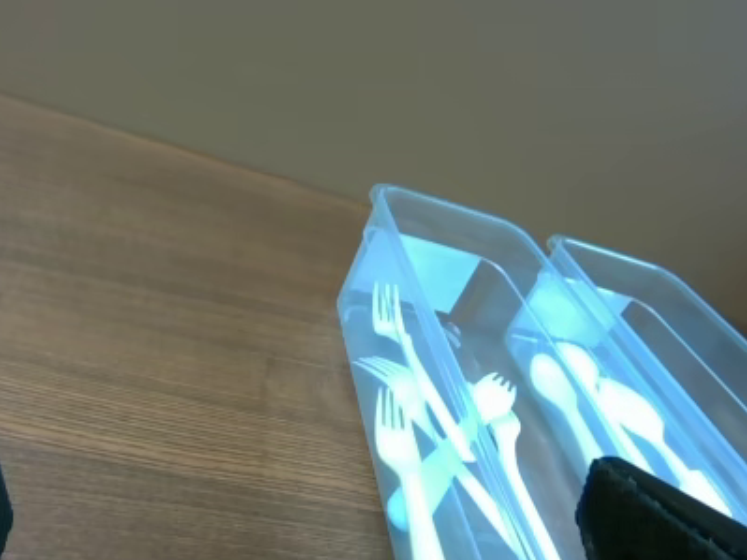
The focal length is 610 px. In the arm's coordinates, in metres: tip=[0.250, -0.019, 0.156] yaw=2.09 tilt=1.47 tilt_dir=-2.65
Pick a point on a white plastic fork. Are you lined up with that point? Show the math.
White plastic fork: pixel (386, 300)
Spot straight below the gripper: below the image
Offset right in the image ~ 0.093 m
Offset up in the image ~ 0.239 m
Image right, in the arm's axes = (cos(yaw), sin(yaw)) = (cos(2.09), sin(2.09)) = (-0.496, 0.868)
Image up, in the arm's axes = (-sin(yaw), cos(yaw)) = (-0.868, -0.496)
Move = offset right * image right + offset up * image up = 0.093 * (-0.496, 0.868) + 0.239 * (-0.868, -0.496) = (-0.254, -0.038) m
Target = tip + move = (0.250, -0.019) + (-0.254, -0.038) = (-0.004, -0.057) m
Distance to move = sqrt((-0.254)**2 + (-0.038)**2) = 0.257 m
Lined up (within 0.02 m)? 0.257 >= 0.02, so no
